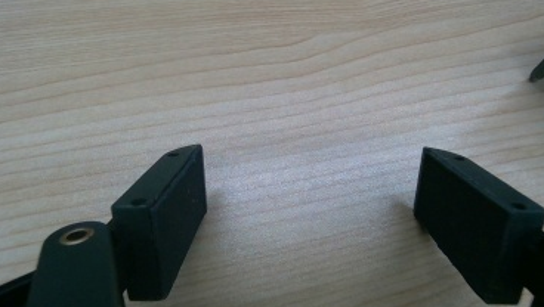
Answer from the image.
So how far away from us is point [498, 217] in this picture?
62mm

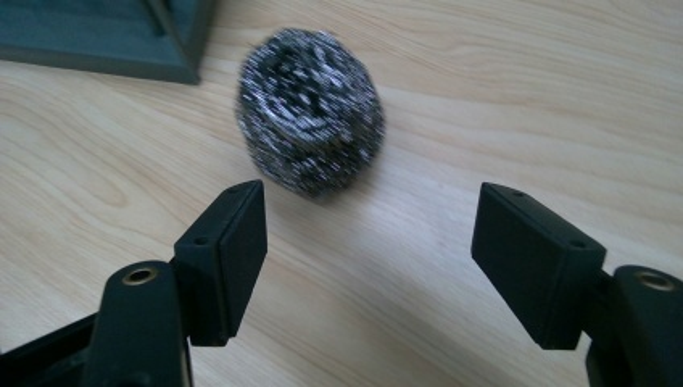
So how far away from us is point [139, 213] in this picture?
158mm

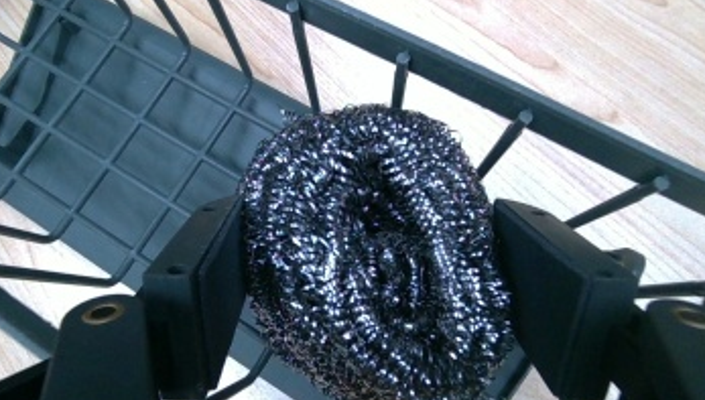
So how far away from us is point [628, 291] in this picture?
69mm

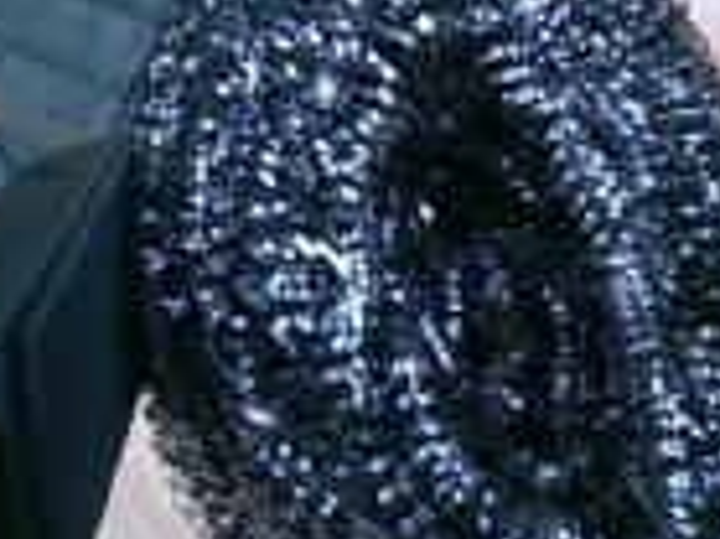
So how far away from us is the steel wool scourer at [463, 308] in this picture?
86mm

